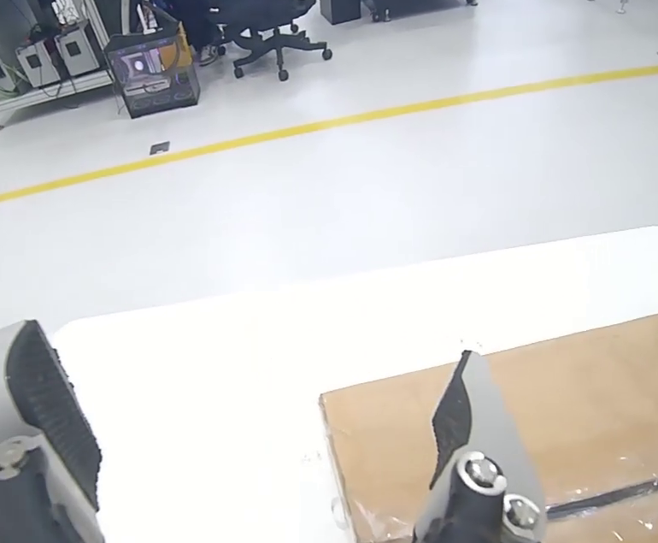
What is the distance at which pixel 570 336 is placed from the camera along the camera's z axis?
34.8 centimetres

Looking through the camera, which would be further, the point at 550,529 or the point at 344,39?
the point at 344,39

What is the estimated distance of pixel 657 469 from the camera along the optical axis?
26.7 cm

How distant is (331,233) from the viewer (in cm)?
165.5

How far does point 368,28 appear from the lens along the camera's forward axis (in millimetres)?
3205

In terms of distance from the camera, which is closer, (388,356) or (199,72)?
(388,356)

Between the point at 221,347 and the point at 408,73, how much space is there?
2.45 m

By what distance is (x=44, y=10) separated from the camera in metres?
2.74

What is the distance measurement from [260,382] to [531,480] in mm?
460

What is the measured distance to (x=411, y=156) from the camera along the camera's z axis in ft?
6.54

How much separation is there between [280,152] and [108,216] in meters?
0.89

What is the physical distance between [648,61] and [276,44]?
6.889ft

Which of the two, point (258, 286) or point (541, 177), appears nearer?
point (258, 286)

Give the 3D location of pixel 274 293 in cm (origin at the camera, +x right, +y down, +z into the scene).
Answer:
(-8.3, 3.4, 63.1)

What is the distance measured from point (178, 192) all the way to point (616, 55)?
2.48 metres

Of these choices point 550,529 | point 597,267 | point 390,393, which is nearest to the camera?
point 550,529

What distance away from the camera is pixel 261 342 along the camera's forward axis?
0.56 metres

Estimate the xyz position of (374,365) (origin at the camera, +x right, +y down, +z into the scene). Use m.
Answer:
(0.059, 0.120, 0.528)

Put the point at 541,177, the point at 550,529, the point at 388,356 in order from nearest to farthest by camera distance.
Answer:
the point at 550,529, the point at 388,356, the point at 541,177

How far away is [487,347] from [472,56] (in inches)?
102.76

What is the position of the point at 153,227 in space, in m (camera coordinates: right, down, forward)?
(-0.779, -0.207, 1.772)

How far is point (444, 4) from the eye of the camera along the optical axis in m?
3.38

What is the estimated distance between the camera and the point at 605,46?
2.64 meters
